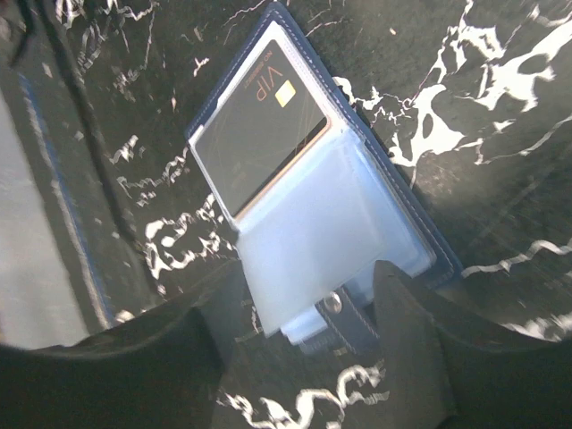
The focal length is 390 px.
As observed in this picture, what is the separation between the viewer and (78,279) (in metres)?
0.397

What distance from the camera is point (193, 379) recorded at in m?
0.088

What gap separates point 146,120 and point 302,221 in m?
0.158

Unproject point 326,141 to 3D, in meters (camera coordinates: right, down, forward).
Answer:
(0.019, -0.033, 0.177)

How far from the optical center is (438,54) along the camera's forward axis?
15.1cm

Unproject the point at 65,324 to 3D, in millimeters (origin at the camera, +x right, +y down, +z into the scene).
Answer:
(-242, 122, 440)

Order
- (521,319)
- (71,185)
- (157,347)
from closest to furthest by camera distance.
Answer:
(157,347) < (521,319) < (71,185)

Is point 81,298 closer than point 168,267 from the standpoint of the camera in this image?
No

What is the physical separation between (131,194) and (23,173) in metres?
0.211

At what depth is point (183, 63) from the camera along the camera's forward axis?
0.248m

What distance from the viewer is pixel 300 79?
0.598 ft

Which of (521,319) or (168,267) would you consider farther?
(168,267)

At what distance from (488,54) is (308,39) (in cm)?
8.4

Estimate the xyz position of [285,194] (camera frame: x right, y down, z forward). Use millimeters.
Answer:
(0, -10, 197)

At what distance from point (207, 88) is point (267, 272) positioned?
116mm

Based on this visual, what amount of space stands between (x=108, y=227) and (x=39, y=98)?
0.153 meters

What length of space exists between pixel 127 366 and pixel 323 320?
0.141 m

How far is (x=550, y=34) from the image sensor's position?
12.7cm

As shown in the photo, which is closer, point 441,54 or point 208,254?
point 441,54

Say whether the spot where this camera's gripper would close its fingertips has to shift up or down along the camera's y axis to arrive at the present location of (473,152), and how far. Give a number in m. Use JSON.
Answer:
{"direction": "up", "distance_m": 0.044}

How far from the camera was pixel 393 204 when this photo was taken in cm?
16.0

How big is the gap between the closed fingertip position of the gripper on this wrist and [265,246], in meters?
0.064

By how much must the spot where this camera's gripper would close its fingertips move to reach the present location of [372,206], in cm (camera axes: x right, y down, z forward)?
(3.5, -2.3, 1.6)

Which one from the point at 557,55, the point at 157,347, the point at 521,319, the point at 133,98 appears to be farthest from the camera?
the point at 133,98

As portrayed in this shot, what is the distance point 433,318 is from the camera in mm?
83

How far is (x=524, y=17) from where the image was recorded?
0.131 metres

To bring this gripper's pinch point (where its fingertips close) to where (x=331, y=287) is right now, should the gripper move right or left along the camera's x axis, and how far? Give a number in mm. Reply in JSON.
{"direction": "right", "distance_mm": 19}
